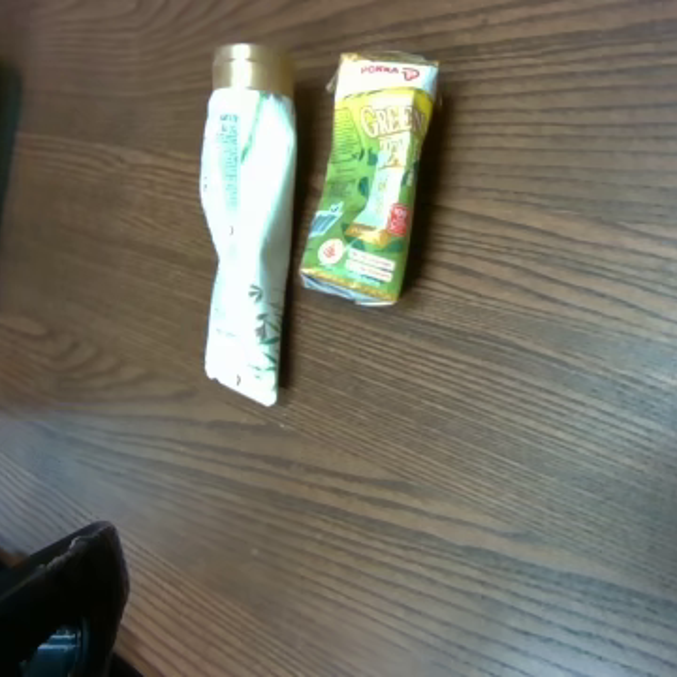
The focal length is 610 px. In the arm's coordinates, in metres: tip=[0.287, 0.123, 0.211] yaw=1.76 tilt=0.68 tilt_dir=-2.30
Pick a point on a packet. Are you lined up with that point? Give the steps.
Packet: pixel (356, 247)
Where the gripper would land if lowered vertically: (622, 449)
Error right in the image: about -0.126 m
Error up in the image: about 0.104 m
Image right, in the arm's axes = (cos(yaw), sin(yaw)) = (cos(1.76), sin(1.76)) = (-0.188, 0.982)
Image up, in the arm's axes = (-sin(yaw), cos(yaw)) = (-0.982, -0.188)
Move = error right * image right + error up * image up = -0.126 * (-0.188, 0.982) + 0.104 * (-0.982, -0.188) = (-0.078, -0.143) m
Goal = tip + move = (0.287, 0.123) + (-0.078, -0.143) = (0.209, -0.020) m
Length of the move = sqrt((-0.078)^2 + (-0.143)^2) = 0.163 m
Lined up (within 0.02 m)? 0.163 >= 0.02, so no
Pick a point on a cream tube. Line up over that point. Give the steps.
Cream tube: pixel (247, 158)
Where the gripper would land if lowered vertically: (622, 449)
Error right in the image: about -0.199 m
Error up in the image: about 0.163 m
Image right, in the arm's axes = (cos(yaw), sin(yaw)) = (cos(1.76), sin(1.76)) = (-0.188, 0.982)
Image up, in the arm's axes = (-sin(yaw), cos(yaw)) = (-0.982, -0.188)
Move = error right * image right + error up * image up = -0.199 * (-0.188, 0.982) + 0.163 * (-0.982, -0.188) = (-0.123, -0.226) m
Goal = tip + move = (0.287, 0.123) + (-0.123, -0.226) = (0.164, -0.103) m
Length of the move = sqrt((-0.123)^2 + (-0.226)^2) = 0.257 m
Lined up to begin with (within 0.02 m)? 0.257 >= 0.02, so no
